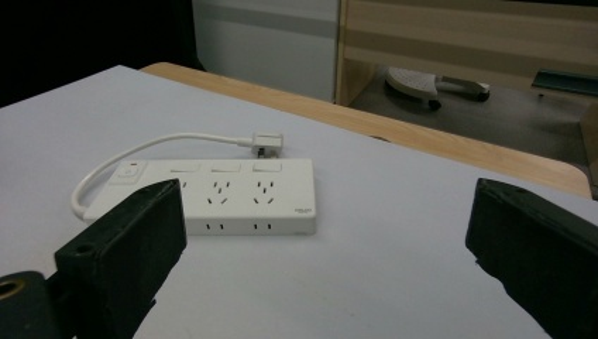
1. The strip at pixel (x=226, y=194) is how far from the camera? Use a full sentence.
The depth of the strip at pixel (x=226, y=194) is 296mm.
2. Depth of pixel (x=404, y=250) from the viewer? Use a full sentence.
The distance between the lens and pixel (x=404, y=250) is 272mm.
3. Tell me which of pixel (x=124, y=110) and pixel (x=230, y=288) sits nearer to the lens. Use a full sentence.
Looking at pixel (x=124, y=110) and pixel (x=230, y=288), what sits nearer the lens is pixel (x=230, y=288).
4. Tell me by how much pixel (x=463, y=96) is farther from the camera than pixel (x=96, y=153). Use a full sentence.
Subtracting the depth of pixel (x=96, y=153) from that of pixel (x=463, y=96) gives 1470mm.
